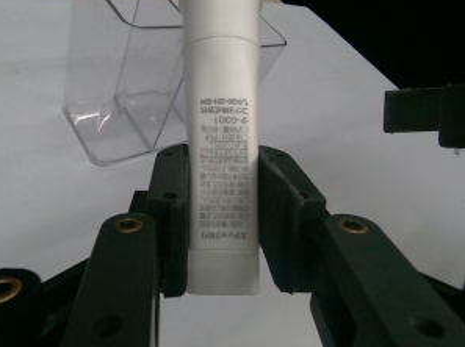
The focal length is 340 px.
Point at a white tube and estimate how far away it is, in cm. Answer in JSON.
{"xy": [221, 141], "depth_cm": 9.4}
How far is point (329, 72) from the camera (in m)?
0.445
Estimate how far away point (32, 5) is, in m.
0.297
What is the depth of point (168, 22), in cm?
22.5
